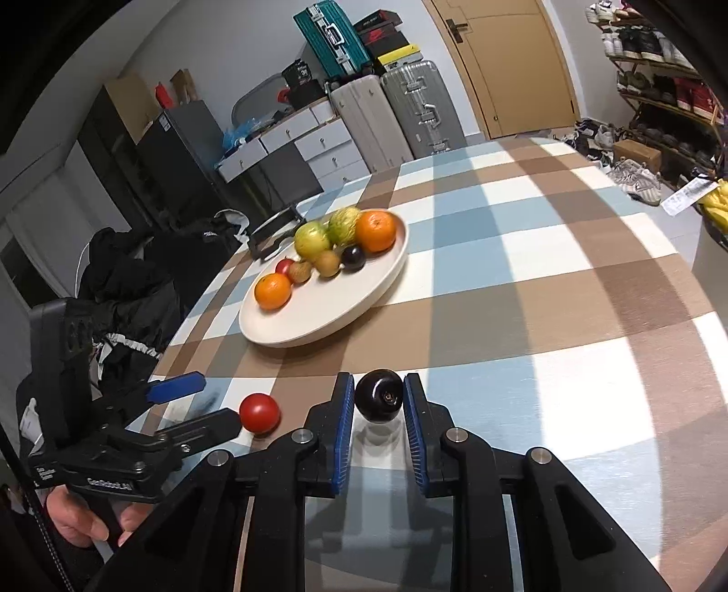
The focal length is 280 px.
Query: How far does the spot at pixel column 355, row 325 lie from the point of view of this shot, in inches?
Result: 8.9
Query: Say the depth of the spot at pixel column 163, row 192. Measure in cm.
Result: 165.3
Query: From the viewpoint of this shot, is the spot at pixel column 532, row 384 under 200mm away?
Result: Yes.
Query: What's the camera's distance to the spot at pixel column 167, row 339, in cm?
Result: 59.9
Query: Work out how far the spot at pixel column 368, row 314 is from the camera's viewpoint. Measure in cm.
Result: 23.0
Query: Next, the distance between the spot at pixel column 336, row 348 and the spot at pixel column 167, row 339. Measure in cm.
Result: 65.9
